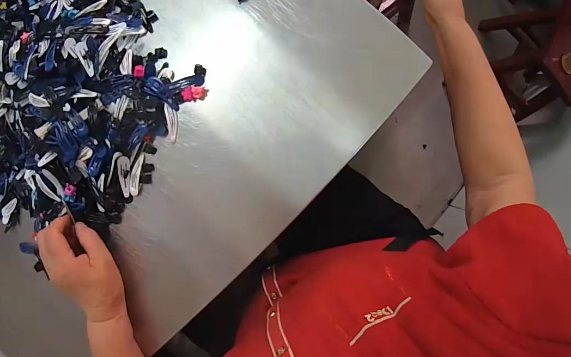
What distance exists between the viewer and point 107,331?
1.025 feet

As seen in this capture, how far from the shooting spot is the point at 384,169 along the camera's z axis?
1072mm

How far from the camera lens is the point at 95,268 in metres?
0.303

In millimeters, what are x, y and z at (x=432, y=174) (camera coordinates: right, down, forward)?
(526, -14, 1119)

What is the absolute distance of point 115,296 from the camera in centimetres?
31.6

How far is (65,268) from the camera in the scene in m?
0.283

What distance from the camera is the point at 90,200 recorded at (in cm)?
32.9

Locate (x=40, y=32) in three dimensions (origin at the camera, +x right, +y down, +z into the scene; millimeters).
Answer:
(-290, -177, 294)

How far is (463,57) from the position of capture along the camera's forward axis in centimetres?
32.7

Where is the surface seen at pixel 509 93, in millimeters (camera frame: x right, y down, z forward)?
(753, -274, 909)

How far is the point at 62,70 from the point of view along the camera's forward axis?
0.281 metres

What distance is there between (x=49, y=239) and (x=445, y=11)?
510 mm

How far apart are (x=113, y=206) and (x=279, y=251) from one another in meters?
0.267

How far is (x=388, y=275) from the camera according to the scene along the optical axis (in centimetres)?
27.5
